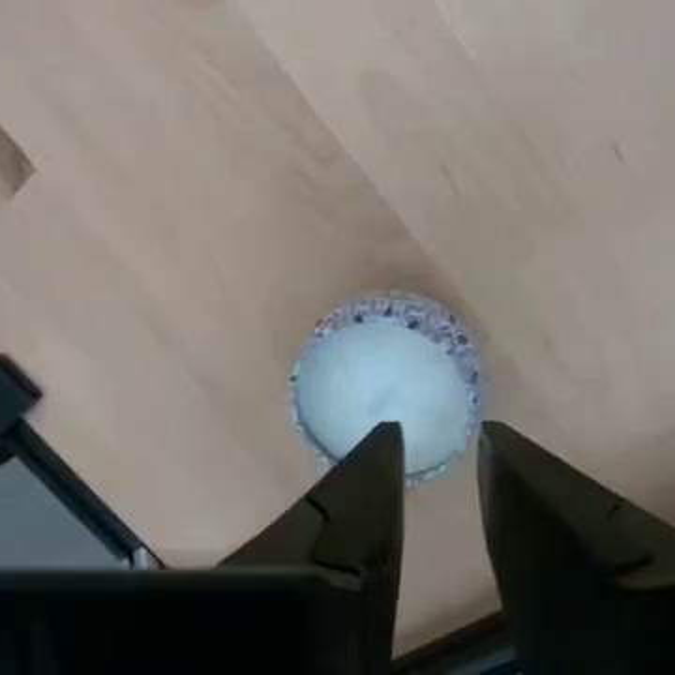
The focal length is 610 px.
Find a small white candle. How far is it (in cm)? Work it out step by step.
Pixel: (385, 390)
Opposite edges: (297, 359), (480, 407)
Apparent span = √((480 - 297)² + (407 - 359)²) = 189 px
True span ≈ 5.8 cm
Distance from the camera = focal length · true span / apparent span = 610 · 5.8 / 189 = 18.7 cm
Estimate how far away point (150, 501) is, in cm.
26.6
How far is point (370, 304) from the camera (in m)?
0.183
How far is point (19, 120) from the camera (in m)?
0.214
